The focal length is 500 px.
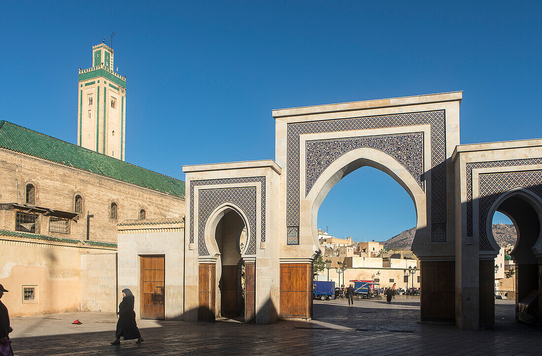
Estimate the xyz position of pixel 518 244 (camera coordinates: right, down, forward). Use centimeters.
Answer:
(679, 184, 1364)

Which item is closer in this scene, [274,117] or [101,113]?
[274,117]

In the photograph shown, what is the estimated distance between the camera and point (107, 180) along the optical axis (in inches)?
966

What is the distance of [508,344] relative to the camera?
8812 millimetres

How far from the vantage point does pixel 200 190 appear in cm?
1399

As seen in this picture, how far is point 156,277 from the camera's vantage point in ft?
47.3

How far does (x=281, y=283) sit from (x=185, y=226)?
3.11 m

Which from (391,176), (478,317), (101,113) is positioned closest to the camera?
(478,317)

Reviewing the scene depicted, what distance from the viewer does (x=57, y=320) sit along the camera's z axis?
43.9ft

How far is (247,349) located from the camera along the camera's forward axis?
7910 millimetres

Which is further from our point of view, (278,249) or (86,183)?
(86,183)

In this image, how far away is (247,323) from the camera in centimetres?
1294

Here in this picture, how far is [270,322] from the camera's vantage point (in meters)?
12.8

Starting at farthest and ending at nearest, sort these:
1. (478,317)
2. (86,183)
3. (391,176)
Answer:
(86,183)
(391,176)
(478,317)

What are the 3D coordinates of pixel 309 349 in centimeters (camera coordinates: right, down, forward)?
(62, 274, 794)

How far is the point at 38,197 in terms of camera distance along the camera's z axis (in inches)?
805

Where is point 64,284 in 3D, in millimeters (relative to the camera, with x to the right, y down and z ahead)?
(-6733, 3467, 16172)

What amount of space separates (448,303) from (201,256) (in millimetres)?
6485

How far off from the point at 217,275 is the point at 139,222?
290 centimetres

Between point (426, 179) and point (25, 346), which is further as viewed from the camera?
point (426, 179)

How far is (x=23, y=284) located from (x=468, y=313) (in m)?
12.2

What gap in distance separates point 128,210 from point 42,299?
10.8 meters

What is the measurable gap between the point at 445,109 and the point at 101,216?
56.7 feet
